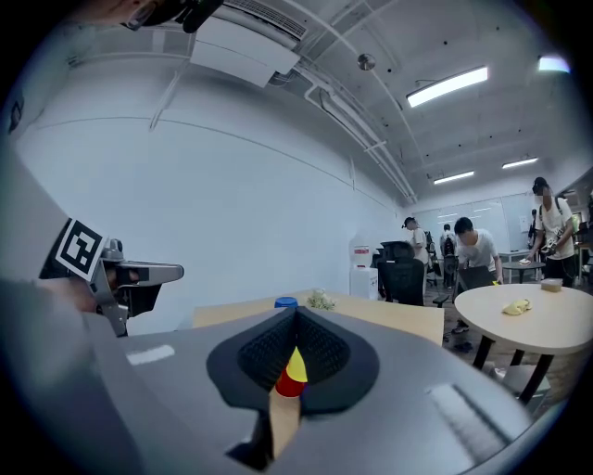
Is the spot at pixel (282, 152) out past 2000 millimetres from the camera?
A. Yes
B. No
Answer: B.
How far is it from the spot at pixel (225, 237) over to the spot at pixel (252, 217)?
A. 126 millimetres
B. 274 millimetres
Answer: B.
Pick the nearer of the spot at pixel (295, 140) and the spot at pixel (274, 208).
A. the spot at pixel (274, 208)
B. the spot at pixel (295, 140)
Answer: A.
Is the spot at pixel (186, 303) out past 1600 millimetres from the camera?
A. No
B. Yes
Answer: A.
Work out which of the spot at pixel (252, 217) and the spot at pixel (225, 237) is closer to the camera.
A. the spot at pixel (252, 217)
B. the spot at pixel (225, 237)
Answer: B.
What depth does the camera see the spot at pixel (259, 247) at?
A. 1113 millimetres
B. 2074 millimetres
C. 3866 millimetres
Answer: A.
